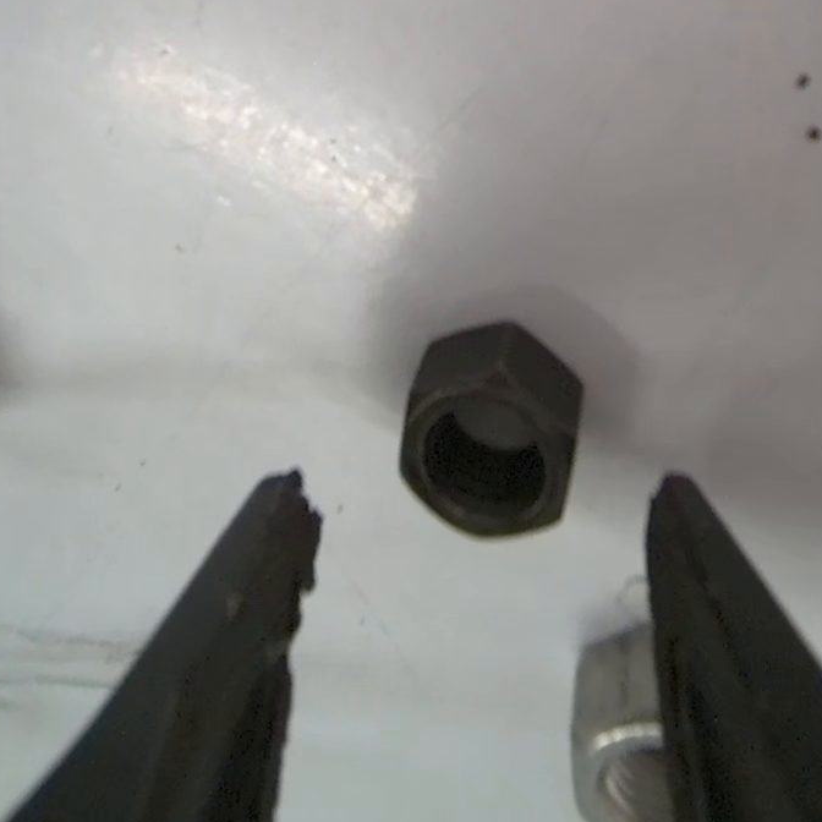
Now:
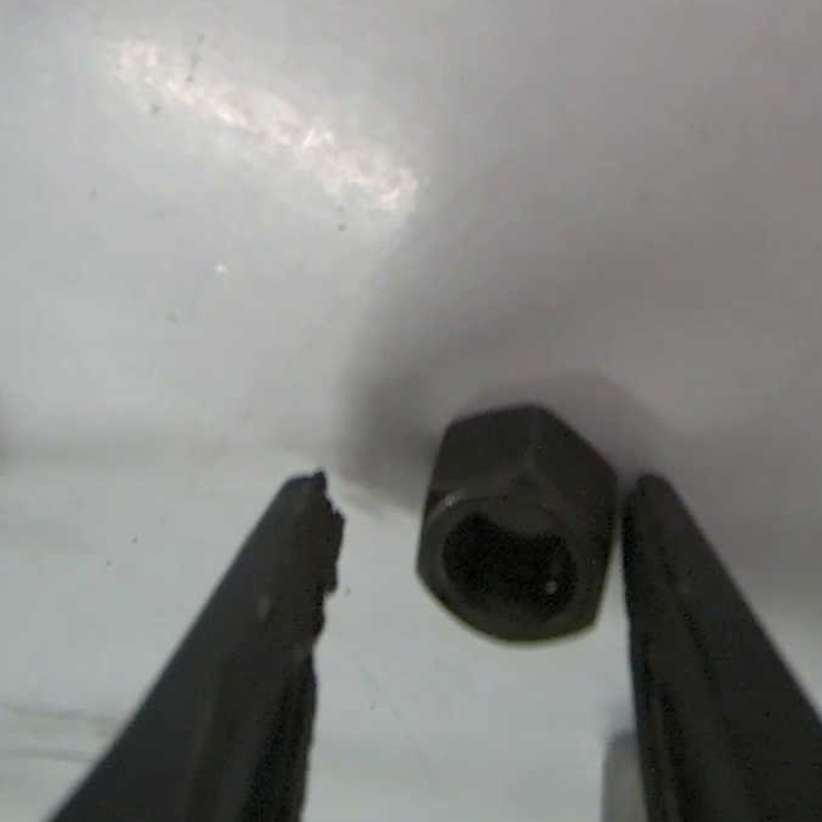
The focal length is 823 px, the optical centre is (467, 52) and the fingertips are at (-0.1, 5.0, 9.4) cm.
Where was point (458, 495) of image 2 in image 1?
[436, 395]
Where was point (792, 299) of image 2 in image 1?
[741, 219]
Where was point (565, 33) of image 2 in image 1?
out of view
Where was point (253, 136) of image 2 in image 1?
[255, 75]
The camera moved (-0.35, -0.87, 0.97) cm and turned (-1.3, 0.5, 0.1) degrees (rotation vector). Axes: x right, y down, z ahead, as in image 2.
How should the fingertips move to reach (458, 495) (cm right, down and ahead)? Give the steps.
Same point in image 1: (436, 395)
Lens distortion: small
Without the rotation = (436, 395) rotated by (1.3, -0.5, -0.1) degrees = (430, 373)
Parallax in y = 373 - 495 = -122 px
Pixels from centre = 373 - 52 = 321 px
Depth = (focal length * move down - pixels from centre * move ahead) / parallax = (823 * (-0.87) - 321 * 0.97) / (-122) = (-716.01 - 311.37) / (-122) = -1027.38 / (-122) = 8.4 cm
Right of the camera ≈ -0.1 cm
Down from the camera ≈ 4.3 cm
Offset = (right, down, depth) - fingertips = (-0.1, 4.3, 8.4) - (-0.1, 5.0, 9.4) = (0.0, -0.7, -1.0) cm
If I closed now, would that point be between the fingertips? maybe
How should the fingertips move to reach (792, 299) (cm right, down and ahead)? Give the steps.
Same point in image 1: (741, 219)
Lens distortion: small
Without the rotation = (741, 219) rotated by (1.3, -0.5, -0.1) degrees = (732, 199)
Parallax in y = 199 - 299 = -100 px
Pixels from centre = 199 - 52 = 147 px
Depth = (focal length * move down - pixels from centre * move ahead) / parallax = (823 * (-0.87) - 147 * 0.97) / (-100) = (-716.01 - 142.59) / (-100) = -858.6 / (-100) = 8.6 cm
Right of the camera ≈ 3.4 cm
Down from the camera ≈ 2.4 cm
Offset = (right, down, depth) - fingertips = (3.4, 2.4, 8.6) - (-0.1, 5.0, 9.4) = (3.5, -2.6, -0.8) cm
If I closed now, would that point be between the fingertips? no
